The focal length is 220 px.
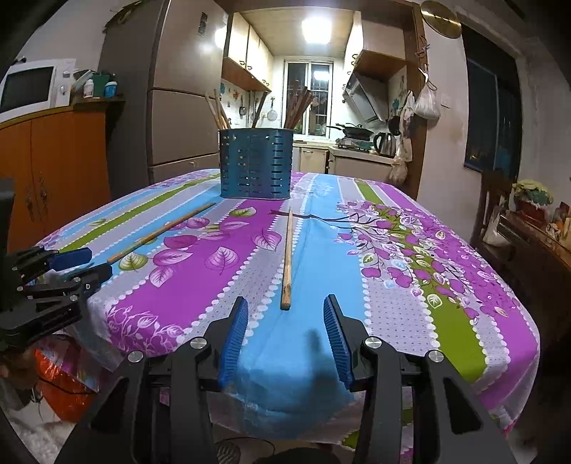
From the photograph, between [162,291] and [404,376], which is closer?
[404,376]

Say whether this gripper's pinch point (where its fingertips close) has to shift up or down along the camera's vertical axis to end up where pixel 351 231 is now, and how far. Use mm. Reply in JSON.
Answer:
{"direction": "up", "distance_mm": 52}

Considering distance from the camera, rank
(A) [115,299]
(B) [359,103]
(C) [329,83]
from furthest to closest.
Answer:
(C) [329,83] → (B) [359,103] → (A) [115,299]

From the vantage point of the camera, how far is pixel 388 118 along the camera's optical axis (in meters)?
1.778

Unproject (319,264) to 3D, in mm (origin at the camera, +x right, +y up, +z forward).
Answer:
(35, -21, 220)

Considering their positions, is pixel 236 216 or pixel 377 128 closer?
pixel 236 216

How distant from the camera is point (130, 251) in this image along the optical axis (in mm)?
223

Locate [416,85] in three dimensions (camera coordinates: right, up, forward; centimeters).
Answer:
(89.8, 107.8, 99.7)

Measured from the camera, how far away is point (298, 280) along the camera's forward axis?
19.5 cm

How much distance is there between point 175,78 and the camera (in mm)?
710

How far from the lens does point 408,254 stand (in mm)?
240

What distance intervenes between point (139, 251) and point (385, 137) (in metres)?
1.852

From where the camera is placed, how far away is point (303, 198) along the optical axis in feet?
1.451

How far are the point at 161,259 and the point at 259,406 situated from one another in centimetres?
18.1

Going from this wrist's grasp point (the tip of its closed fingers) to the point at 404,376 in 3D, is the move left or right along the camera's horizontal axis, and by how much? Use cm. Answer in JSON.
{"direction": "right", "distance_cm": 4.2}

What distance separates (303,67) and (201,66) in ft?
9.234

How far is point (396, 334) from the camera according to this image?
0.134m

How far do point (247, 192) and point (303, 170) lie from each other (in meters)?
2.755

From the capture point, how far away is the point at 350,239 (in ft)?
0.896

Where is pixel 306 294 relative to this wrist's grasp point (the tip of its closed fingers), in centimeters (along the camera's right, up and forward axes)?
(1.7, -0.5, 4.8)

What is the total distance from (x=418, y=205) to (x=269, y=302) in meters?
0.502

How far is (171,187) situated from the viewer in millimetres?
550

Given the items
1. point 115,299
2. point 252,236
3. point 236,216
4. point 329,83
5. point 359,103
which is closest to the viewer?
point 115,299

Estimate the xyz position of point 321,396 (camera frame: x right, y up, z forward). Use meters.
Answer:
(0.021, -0.088, 0.103)

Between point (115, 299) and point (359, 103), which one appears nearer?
point (115, 299)

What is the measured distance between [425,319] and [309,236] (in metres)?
0.173

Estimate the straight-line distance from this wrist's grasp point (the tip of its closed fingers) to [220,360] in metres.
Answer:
0.065
